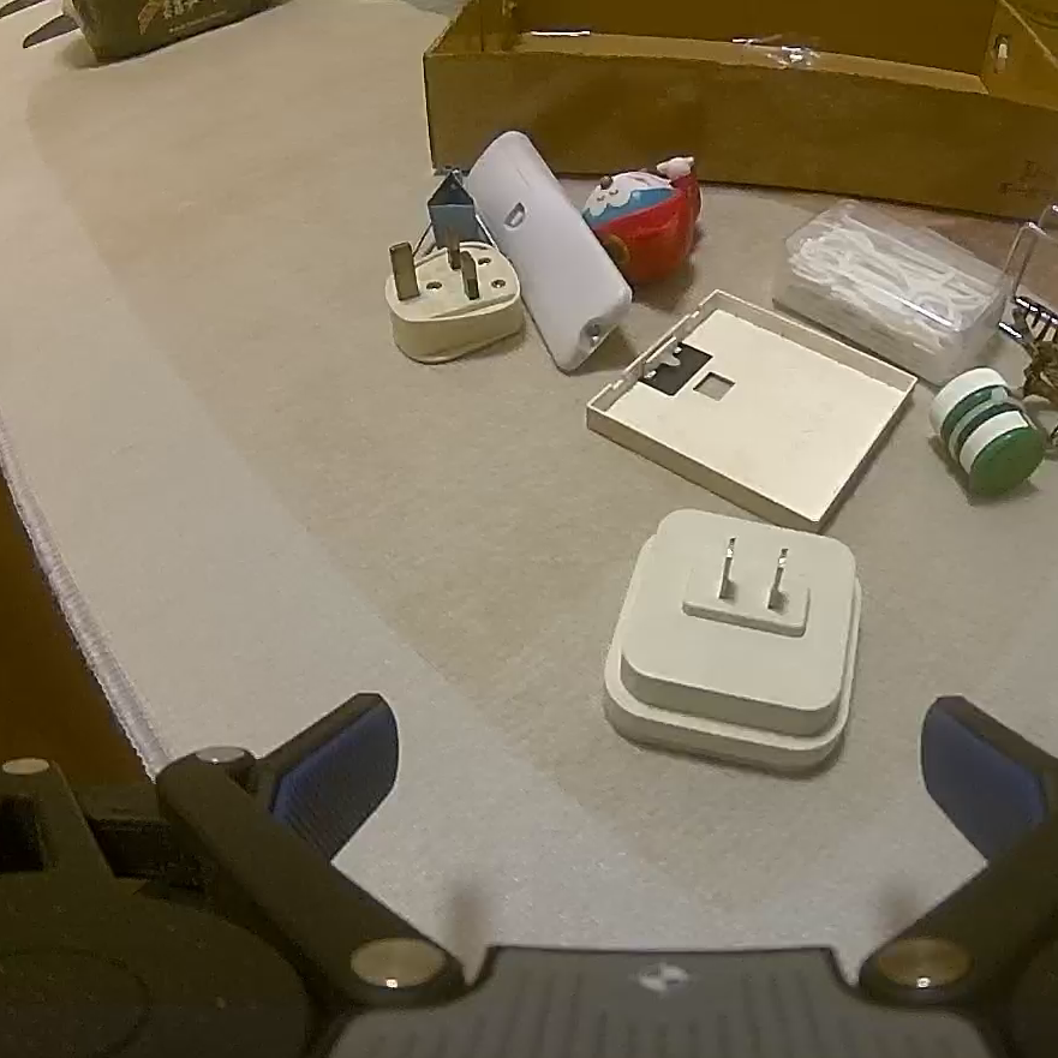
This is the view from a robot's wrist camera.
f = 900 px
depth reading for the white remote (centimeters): 33.8
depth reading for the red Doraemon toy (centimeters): 33.5
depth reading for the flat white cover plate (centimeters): 31.6
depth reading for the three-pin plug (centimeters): 32.2
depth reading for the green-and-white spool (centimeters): 28.1
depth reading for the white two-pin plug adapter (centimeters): 21.8
